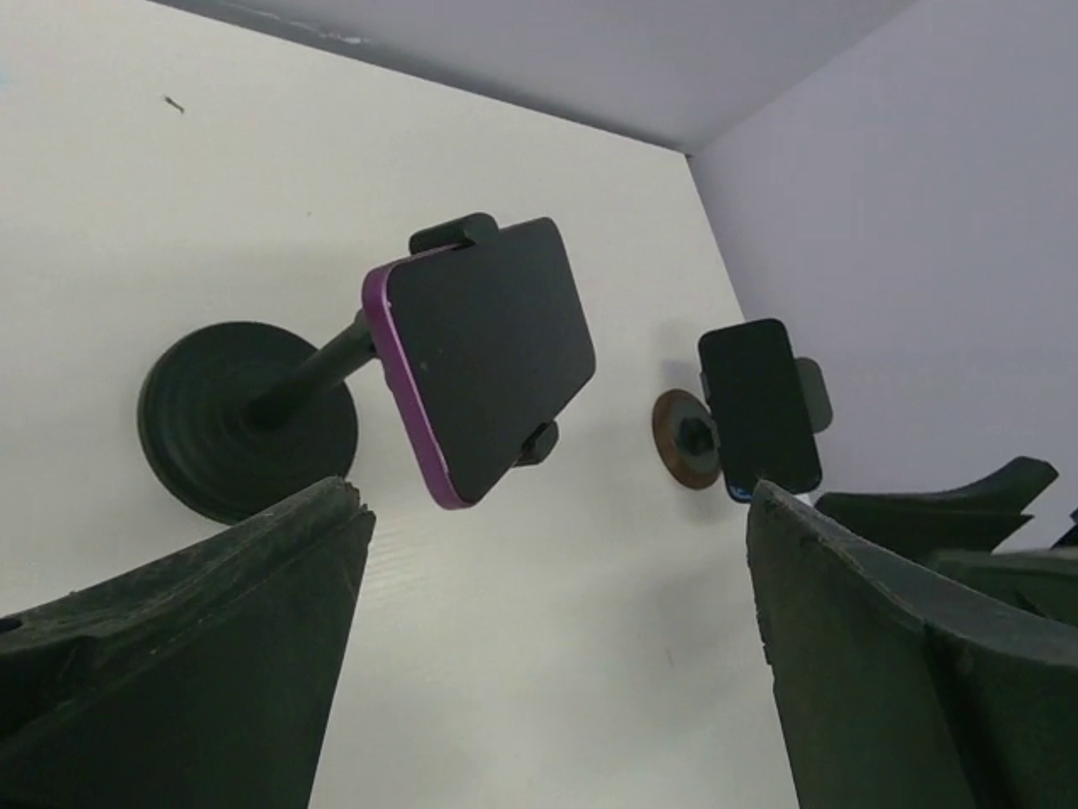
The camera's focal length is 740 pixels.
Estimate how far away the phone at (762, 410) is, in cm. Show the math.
True size: about 7.2 cm
Endpoints: (716, 421), (805, 400)
Apparent size = sqrt((805 - 716)^2 + (421 - 400)^2) = 91 px
Distance from the camera = focal length * true size / apparent size = 740 * 7.2 / 91 = 58.5 cm
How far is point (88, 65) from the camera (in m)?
0.397
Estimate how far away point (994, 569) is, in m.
0.247
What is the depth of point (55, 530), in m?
0.319
